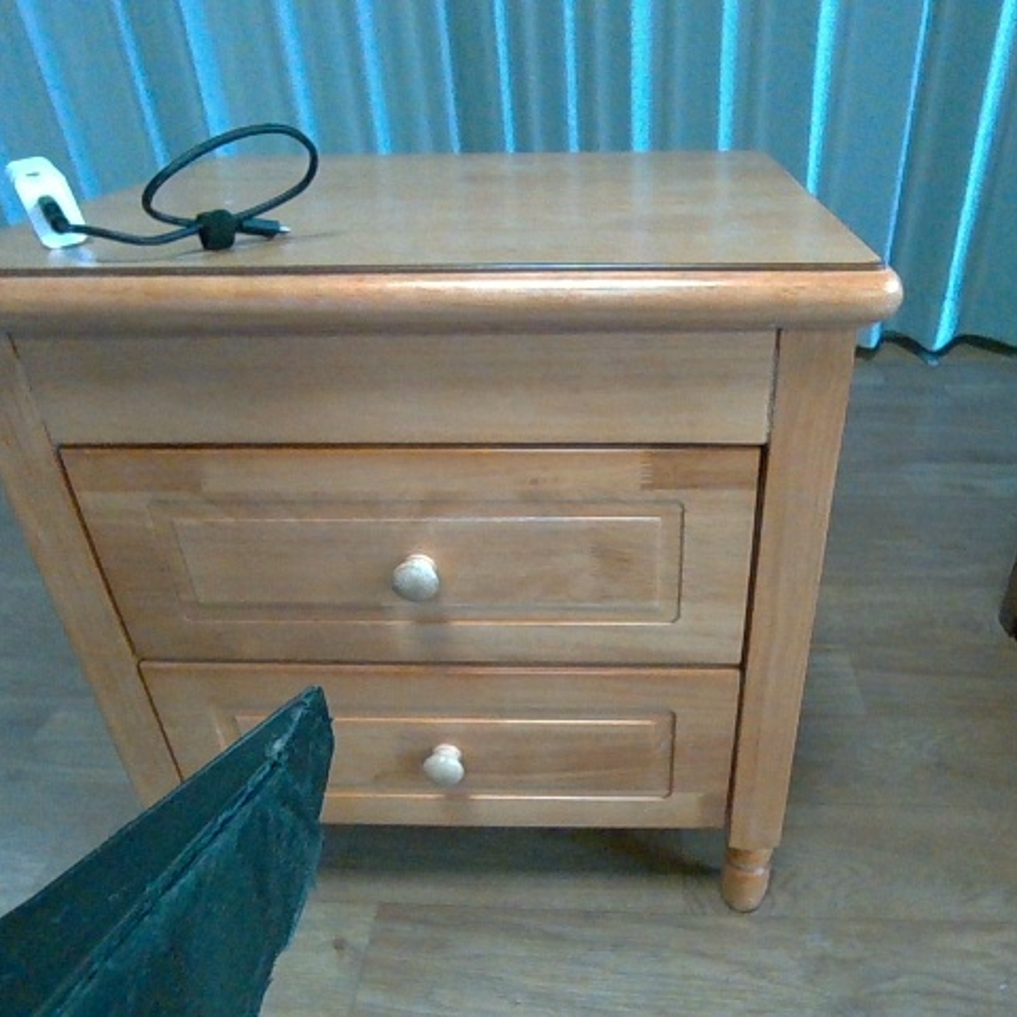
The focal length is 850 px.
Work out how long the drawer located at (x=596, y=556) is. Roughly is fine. 369 millimetres
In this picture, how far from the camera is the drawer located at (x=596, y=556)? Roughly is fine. 469 millimetres
